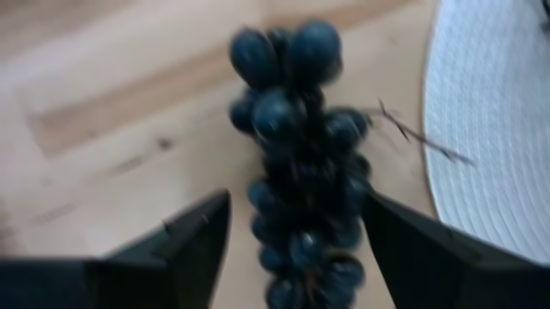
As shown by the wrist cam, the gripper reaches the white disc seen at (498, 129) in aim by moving up.
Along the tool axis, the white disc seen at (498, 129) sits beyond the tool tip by 51 mm.
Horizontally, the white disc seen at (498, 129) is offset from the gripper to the right.
